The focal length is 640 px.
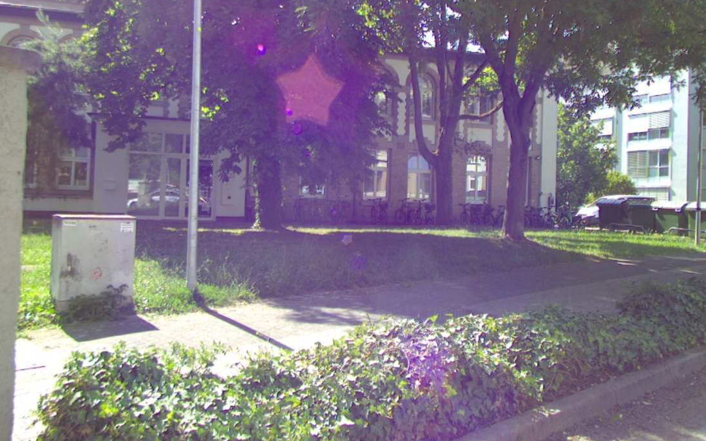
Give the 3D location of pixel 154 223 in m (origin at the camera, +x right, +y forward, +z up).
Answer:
(-6.42, 20.34, -0.09)

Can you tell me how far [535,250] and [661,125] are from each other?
46.1 meters

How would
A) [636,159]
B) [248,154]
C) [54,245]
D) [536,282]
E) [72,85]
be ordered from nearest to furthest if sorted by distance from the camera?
1. [54,245]
2. [536,282]
3. [248,154]
4. [72,85]
5. [636,159]

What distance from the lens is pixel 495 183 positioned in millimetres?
30057

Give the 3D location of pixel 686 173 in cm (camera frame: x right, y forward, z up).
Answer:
(2629, 5205, 364)

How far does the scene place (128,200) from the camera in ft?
82.2

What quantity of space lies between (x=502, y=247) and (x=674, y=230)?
468 inches

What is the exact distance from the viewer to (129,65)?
17497 mm

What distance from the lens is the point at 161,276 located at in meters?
8.18

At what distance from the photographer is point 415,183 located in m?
29.6

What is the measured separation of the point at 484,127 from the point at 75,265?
83.4 ft

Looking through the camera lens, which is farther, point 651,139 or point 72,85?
point 651,139

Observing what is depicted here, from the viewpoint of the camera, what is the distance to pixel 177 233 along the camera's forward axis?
16490 millimetres

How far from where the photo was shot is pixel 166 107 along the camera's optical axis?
25.4 meters

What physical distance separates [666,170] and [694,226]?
35.7 m

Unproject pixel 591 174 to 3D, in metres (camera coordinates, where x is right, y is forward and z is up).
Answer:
(16.56, 45.65, 3.18)

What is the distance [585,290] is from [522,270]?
2.32 metres

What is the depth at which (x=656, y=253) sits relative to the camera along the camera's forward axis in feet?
50.7

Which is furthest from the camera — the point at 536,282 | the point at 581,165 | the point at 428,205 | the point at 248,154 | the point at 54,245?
the point at 581,165

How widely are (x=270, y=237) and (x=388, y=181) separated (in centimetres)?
1337

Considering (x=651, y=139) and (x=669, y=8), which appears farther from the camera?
(x=651, y=139)

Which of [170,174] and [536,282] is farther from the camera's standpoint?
[170,174]

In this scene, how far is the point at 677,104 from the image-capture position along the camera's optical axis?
173 ft
